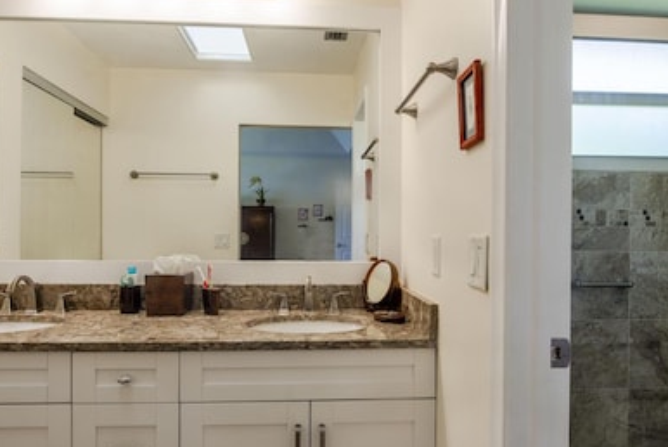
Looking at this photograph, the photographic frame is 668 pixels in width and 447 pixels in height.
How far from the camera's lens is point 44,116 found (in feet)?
5.98

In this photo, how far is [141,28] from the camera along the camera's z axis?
1828mm

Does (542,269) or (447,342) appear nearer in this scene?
(542,269)

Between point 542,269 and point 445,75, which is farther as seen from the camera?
point 445,75

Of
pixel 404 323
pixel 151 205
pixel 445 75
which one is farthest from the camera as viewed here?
pixel 151 205

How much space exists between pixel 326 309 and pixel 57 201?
1157mm

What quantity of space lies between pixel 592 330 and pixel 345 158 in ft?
4.03

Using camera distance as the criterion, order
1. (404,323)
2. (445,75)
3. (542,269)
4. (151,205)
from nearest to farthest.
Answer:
1. (542,269)
2. (445,75)
3. (404,323)
4. (151,205)

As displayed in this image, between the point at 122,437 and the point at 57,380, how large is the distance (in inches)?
9.5

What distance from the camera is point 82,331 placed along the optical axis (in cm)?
138

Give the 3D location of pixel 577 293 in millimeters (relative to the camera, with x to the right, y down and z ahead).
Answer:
(994, 288, 1897)

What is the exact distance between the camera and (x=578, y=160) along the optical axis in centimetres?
193

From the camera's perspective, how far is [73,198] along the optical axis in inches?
71.8

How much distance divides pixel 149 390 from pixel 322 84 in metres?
1.32

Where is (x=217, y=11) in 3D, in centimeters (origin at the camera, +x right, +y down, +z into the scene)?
(-47, -85, 183)

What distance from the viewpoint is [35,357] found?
1.27m

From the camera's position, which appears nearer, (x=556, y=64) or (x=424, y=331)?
(x=556, y=64)

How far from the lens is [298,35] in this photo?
6.15 feet

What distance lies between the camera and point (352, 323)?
1679 millimetres

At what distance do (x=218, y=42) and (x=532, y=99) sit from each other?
1.39 meters

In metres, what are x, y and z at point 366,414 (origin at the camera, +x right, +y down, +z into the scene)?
(0.09, 0.56, 1.34)

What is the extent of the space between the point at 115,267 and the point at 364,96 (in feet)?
4.01

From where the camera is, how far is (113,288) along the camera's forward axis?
179cm
